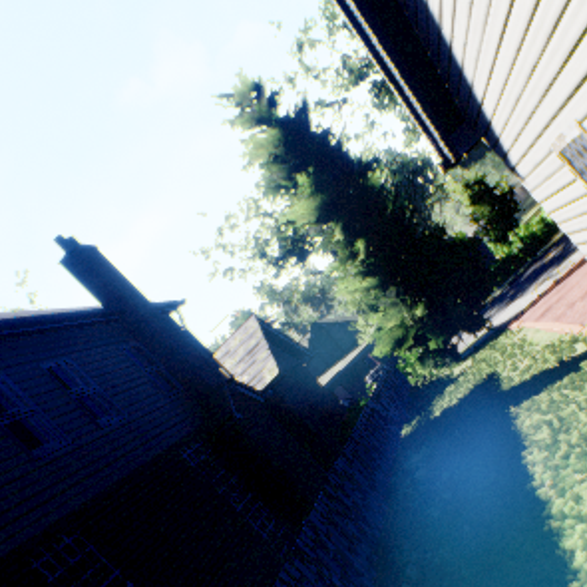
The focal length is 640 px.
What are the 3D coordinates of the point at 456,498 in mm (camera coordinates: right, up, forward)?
(2151, -2706, 7835)

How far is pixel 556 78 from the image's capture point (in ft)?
14.4

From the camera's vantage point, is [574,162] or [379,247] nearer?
[574,162]

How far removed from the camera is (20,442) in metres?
10.2

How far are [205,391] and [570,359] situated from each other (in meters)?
9.04

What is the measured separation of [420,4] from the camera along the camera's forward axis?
236 inches

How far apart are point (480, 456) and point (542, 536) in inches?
147

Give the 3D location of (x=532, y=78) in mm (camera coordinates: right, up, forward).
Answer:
(1799, 1557, 4810)

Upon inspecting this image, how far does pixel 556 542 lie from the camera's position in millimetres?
4614

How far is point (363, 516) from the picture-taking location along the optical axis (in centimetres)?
939

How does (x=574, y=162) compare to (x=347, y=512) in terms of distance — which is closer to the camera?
(x=574, y=162)

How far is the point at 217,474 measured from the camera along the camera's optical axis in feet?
45.3

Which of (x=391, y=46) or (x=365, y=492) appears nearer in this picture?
(x=391, y=46)

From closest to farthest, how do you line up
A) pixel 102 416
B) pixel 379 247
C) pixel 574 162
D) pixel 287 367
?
pixel 574 162 < pixel 102 416 < pixel 287 367 < pixel 379 247

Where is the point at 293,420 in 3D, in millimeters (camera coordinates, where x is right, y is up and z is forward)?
(90, -4331, 20958)

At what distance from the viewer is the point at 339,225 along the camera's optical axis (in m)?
25.5

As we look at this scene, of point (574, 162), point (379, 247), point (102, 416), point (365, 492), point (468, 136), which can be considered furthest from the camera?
point (379, 247)

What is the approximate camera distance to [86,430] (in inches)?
462

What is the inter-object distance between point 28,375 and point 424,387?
45.6ft

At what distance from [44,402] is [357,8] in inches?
332

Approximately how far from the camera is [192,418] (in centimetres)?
1506

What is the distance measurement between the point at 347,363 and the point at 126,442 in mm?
39427

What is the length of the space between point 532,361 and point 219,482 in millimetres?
7006
